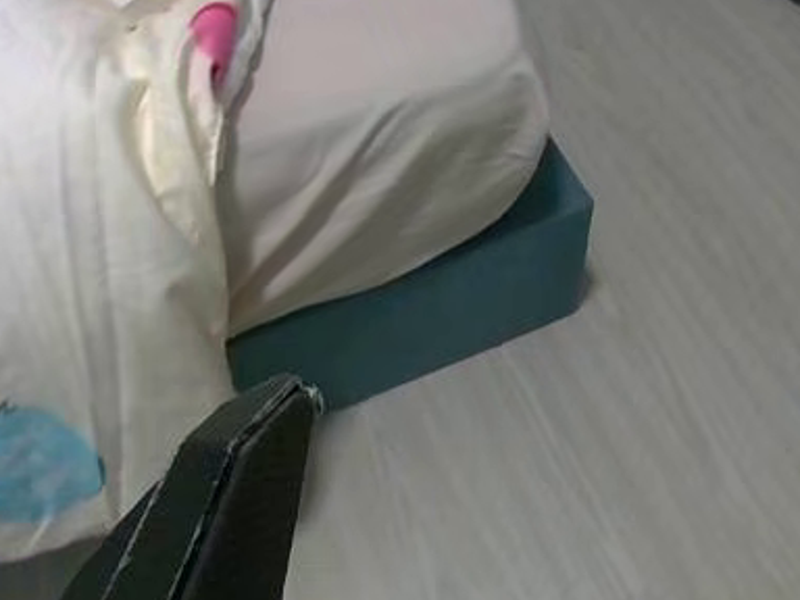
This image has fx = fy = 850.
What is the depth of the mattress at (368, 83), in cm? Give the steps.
Physical size ≈ 19.5 cm
Endpoints: (259, 61), (547, 120)
Size in pixels = √((547 - 259)² + (120 - 61)²) = 294 px
Distance = focal length × physical size / size in pixels = 850 × 19.5 / 294 = 56.4 cm
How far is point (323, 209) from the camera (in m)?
0.558
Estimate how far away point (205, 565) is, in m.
0.074
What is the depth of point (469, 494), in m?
0.798
